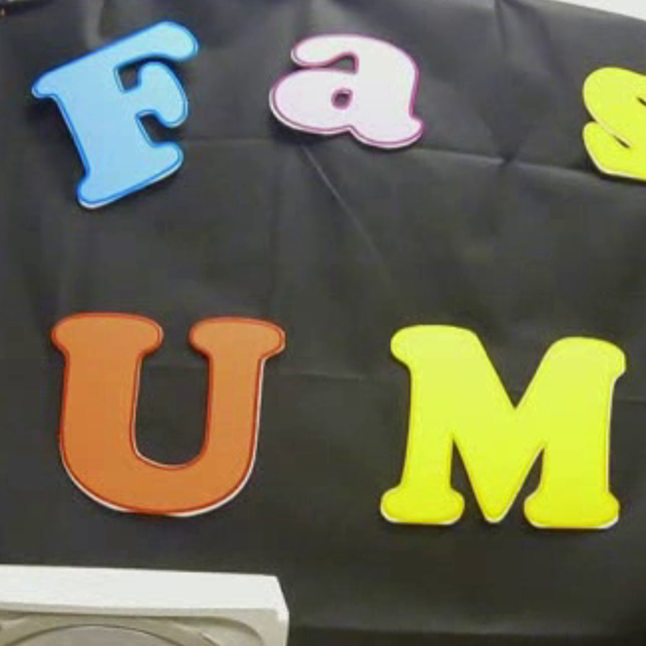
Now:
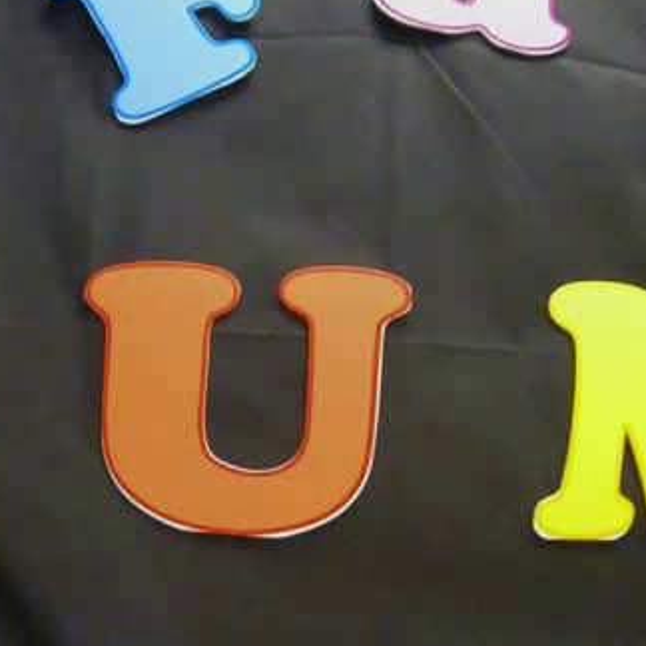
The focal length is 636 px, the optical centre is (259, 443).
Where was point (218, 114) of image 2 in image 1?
[152, 201]
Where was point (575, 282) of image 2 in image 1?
[412, 325]
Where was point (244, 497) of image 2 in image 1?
[161, 486]
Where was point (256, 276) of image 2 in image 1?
[174, 324]
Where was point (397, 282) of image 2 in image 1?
[274, 328]
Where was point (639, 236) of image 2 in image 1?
[469, 287]
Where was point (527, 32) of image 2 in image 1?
[387, 129]
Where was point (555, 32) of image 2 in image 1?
[410, 127]
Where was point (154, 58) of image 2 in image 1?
[108, 156]
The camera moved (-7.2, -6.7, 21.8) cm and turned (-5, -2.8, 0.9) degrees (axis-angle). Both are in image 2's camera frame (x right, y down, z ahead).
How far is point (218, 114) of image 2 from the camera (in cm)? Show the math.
Match in image 1: (152, 201)
Lens distortion: too large to triangulate
Depth ≈ 56.9 cm
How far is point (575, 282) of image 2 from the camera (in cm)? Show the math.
Match in image 1: (412, 325)
Lens distortion: too large to triangulate
Depth ≈ 54.3 cm
